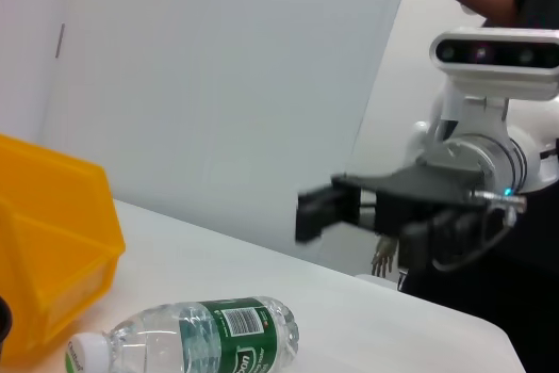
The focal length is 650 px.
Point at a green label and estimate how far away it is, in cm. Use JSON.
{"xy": [246, 326], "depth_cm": 46.5}
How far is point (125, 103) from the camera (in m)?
0.857
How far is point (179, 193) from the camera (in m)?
0.868
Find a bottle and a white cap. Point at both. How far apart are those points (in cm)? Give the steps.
Bottle: at (177, 347), depth: about 43.6 cm
White cap: at (87, 353), depth: about 40.4 cm
Gap across the image: about 5.4 cm
Depth gap = 43.6 - 40.4 = 3.2 cm
Straight-line distance = sqrt(gap across the image^2 + depth gap^2) = sqrt(5.4^2 + 3.2^2) = 6.3 cm
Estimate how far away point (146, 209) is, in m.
0.849
